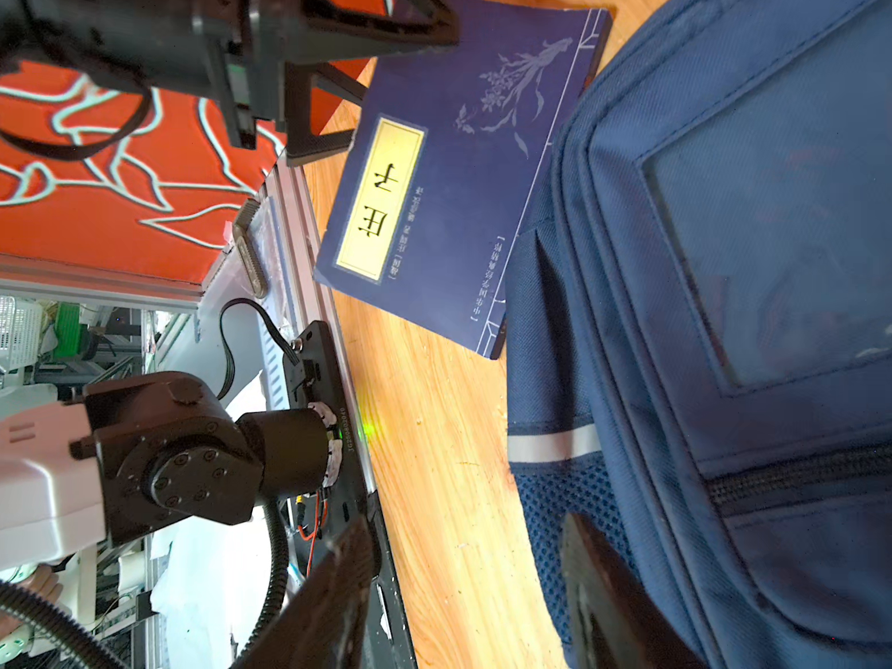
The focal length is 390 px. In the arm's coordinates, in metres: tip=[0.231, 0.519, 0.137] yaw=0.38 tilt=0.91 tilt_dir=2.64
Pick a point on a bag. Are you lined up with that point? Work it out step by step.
Bag: pixel (770, 288)
Going straight down, the gripper lands at: (590, 474)
Offset right in the picture ≈ 0.065 m
Offset up in the picture ≈ 0.060 m
Picture right, in the arm's axes = (cos(yaw), sin(yaw)) = (cos(0.38), sin(0.38)) = (0.929, 0.371)
Picture up, in the arm's axes = (-sin(yaw), cos(yaw)) = (-0.371, 0.929)
Move = offset right × picture right + offset up × picture up = 0.065 × (0.929, 0.371) + 0.060 × (-0.371, 0.929) = (0.038, 0.080) m
New position = tip + move = (0.231, 0.519) + (0.038, 0.080) = (0.269, 0.599) m
Length of the move = √(0.038² + 0.080²) = 0.089 m
Lined up (within 0.02 m)? 0.089 ≥ 0.02, so no
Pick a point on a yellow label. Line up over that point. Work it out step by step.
Yellow label: pixel (395, 147)
Going straight down, the gripper lands at: (590, 474)
Offset right in the picture ≈ -0.104 m
Offset up in the picture ≈ 0.170 m
Picture right, in the arm's axes = (cos(yaw), sin(yaw)) = (cos(0.38), sin(0.38)) = (0.929, 0.371)
Picture up, in the arm's axes = (-sin(yaw), cos(yaw)) = (-0.371, 0.929)
Move = offset right × picture right + offset up × picture up = -0.104 × (0.929, 0.371) + 0.170 × (-0.371, 0.929) = (-0.160, 0.119) m
New position = tip + move = (0.231, 0.519) + (-0.160, 0.119) = (0.071, 0.638) m
Length of the move = √((-0.160)² + 0.119²) = 0.199 m
Lined up to begin with (within 0.02 m)? 0.199 ≥ 0.02, so no
